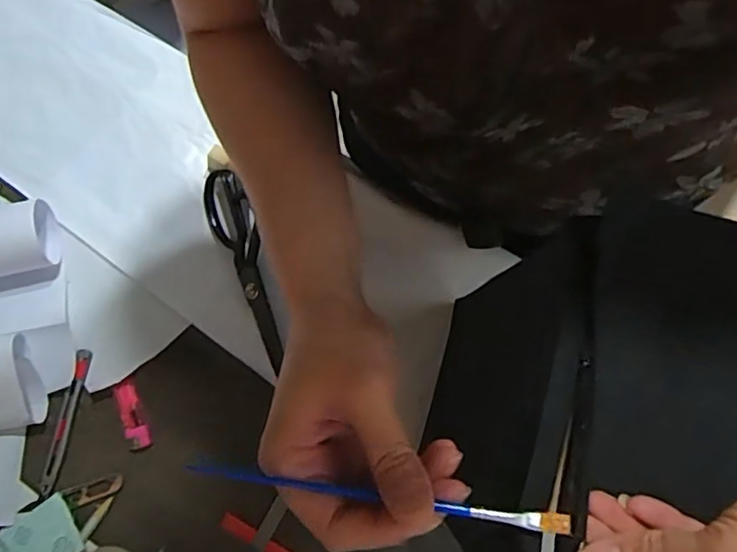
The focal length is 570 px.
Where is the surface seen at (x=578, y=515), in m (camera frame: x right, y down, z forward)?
(0.086, 0.098, 0.239)

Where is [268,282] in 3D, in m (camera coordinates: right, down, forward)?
(-0.103, 0.007, 0.582)

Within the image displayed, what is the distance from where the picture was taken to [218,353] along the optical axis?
589 millimetres

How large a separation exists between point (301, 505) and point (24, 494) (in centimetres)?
45.2

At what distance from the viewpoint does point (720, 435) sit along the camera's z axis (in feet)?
0.895

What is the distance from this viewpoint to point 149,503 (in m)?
0.551

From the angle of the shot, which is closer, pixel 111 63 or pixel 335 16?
pixel 335 16

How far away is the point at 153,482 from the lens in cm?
55.4

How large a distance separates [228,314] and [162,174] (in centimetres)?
17.3

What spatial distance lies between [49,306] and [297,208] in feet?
1.256

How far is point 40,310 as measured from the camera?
0.560m

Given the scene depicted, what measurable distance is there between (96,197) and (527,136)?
1.592 ft

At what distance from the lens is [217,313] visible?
59.5cm

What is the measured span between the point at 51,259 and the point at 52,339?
87 mm

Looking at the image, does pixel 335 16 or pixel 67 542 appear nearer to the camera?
pixel 335 16

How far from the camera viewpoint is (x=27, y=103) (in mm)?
624

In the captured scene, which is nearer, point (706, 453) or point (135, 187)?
point (706, 453)

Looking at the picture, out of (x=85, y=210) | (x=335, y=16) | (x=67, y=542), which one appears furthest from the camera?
(x=85, y=210)

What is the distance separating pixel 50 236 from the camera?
23.21 inches

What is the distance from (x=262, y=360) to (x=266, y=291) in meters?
0.077

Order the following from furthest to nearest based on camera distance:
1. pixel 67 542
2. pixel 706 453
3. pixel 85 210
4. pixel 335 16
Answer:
pixel 85 210
pixel 67 542
pixel 706 453
pixel 335 16

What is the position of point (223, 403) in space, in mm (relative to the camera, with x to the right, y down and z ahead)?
(-151, 132, 584)

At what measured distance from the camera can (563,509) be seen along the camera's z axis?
245 millimetres
